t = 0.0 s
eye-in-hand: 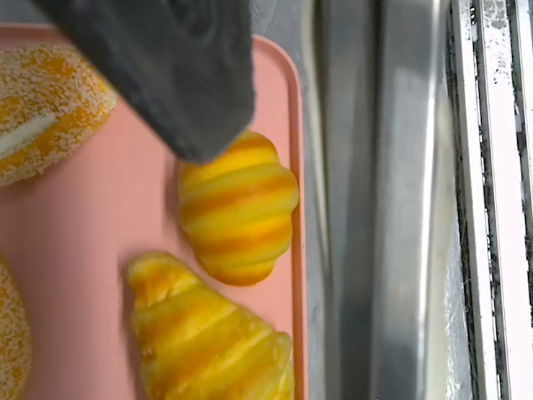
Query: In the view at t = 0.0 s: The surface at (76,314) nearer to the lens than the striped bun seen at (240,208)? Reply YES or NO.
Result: NO.
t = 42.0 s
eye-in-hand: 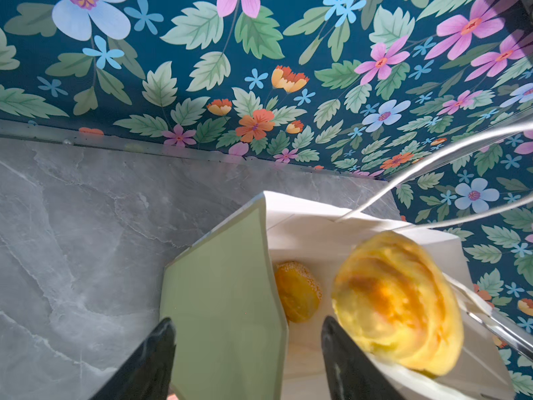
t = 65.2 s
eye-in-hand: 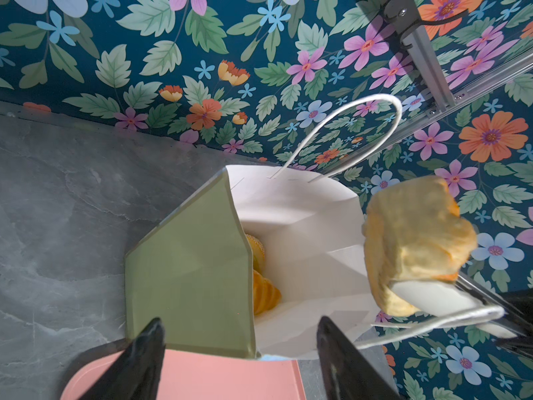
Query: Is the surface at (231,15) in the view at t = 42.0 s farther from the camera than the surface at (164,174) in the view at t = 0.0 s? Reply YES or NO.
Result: NO.
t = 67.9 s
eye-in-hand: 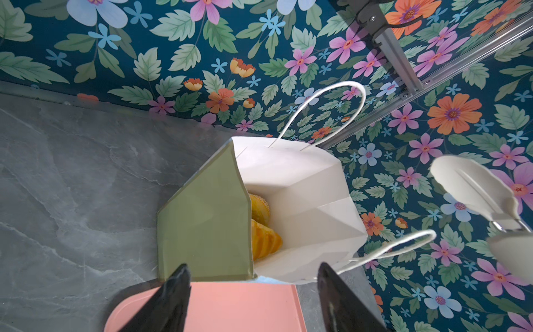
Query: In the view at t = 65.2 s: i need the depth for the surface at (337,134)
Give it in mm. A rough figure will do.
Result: Around 695 mm.
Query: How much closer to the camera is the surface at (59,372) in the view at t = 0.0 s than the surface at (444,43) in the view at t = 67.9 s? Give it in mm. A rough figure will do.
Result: 164 mm.
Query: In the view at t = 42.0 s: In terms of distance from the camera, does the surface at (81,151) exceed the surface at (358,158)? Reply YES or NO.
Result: NO.
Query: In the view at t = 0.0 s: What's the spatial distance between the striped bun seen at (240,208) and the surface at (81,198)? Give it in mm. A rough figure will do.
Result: Around 106 mm.
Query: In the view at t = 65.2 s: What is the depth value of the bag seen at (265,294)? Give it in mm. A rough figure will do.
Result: Around 310 mm.
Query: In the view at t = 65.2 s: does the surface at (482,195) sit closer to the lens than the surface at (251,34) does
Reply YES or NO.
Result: NO.
